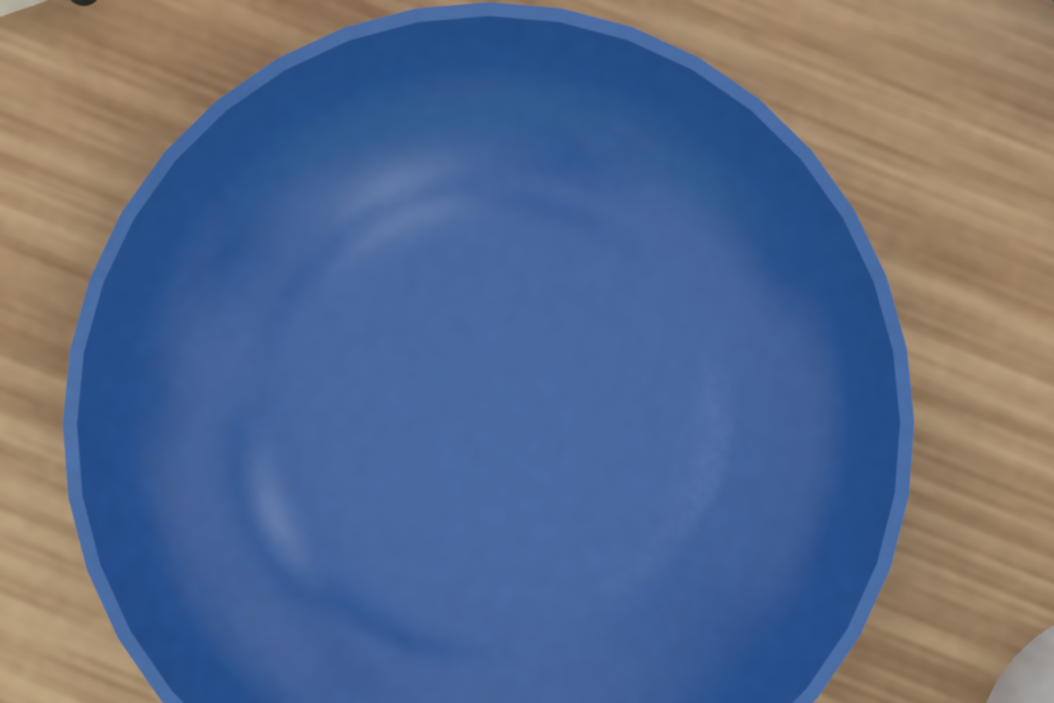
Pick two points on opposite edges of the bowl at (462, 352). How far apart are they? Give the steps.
True size ≈ 17.6 cm
Endpoints: (70, 352), (907, 352)
Size in pixels = 907 - 70 = 837 px
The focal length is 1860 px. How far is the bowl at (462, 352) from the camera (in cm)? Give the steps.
Depth = focal length * true size / size in pixels = 1860 * 17.6 / 837 = 39.1 cm
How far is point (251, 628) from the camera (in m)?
0.41
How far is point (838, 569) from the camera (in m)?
0.40
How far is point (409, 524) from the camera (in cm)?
42.6
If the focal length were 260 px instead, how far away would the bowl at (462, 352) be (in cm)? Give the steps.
Depth = focal length * true size / size in pixels = 260 * 17.6 / 837 = 5.5 cm
